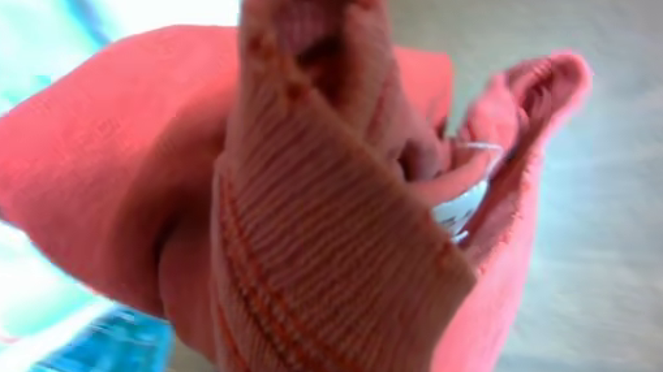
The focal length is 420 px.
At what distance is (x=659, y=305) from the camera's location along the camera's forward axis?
0.289m

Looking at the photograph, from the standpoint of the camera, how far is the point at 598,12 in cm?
30.9

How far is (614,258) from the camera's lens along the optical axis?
0.295 metres

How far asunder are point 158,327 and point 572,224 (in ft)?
1.013

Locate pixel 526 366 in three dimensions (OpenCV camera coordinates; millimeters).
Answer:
(133, 124, 298)

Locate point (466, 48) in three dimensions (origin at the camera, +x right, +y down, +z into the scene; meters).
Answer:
(0.100, -0.102, 0.321)

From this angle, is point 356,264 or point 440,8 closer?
point 356,264

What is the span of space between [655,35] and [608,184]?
0.107 m

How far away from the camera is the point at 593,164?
0.991 ft

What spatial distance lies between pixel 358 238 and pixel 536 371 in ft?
0.979

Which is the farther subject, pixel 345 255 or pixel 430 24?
pixel 430 24

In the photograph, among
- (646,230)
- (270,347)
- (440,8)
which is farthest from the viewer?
(440,8)

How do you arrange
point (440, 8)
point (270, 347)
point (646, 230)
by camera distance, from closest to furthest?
point (270, 347) < point (646, 230) < point (440, 8)

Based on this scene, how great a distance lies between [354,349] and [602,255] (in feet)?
0.983

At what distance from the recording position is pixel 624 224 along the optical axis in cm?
29.6

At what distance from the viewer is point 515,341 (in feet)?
0.987

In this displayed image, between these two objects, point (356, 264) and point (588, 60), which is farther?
point (588, 60)

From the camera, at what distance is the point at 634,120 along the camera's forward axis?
11.83 inches

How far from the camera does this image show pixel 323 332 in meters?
0.058

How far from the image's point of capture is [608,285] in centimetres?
29.4

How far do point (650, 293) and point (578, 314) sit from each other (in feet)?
0.150

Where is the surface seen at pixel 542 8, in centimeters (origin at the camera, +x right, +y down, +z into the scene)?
(15.2, -12.9, 31.5)
